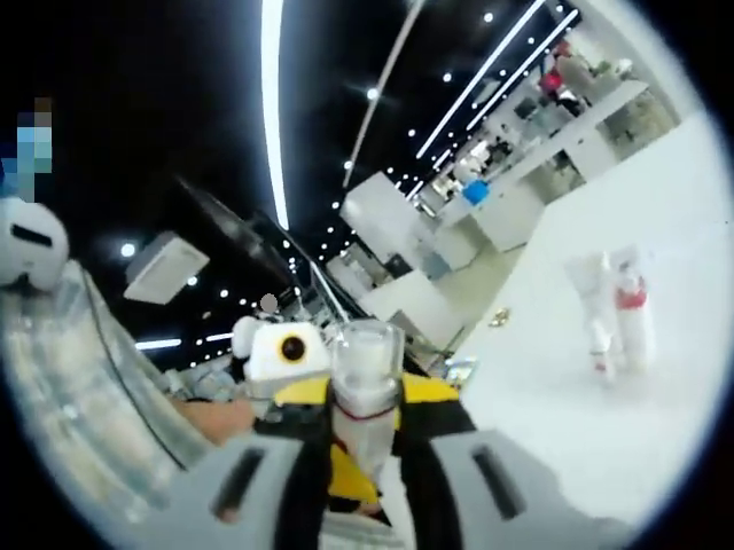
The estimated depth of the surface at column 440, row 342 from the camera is 2.020 m.
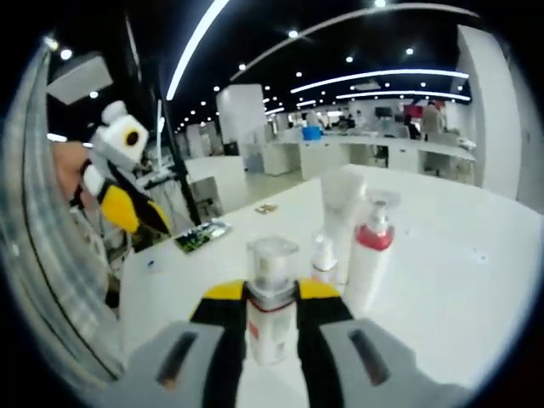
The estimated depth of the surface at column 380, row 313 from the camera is 0.175 m.
